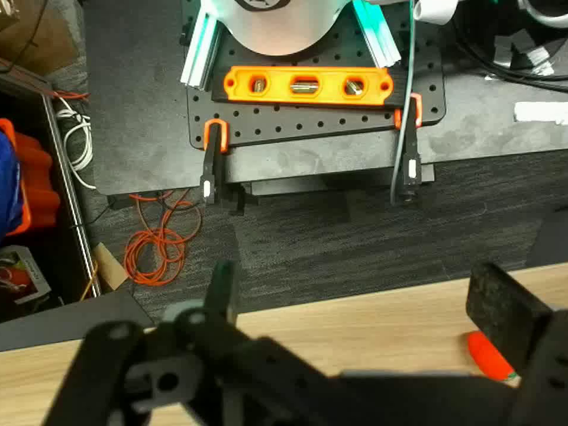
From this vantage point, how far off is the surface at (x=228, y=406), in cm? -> It's 9.6 centimeters away.
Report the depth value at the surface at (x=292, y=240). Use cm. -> I'd estimate 153.1 centimeters.
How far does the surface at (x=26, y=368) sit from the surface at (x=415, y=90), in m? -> Roughly 0.579 meters in a straight line.
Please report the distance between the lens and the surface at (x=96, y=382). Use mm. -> 89 millimeters.
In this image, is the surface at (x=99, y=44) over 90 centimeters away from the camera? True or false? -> False.
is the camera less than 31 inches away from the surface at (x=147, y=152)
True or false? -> True.
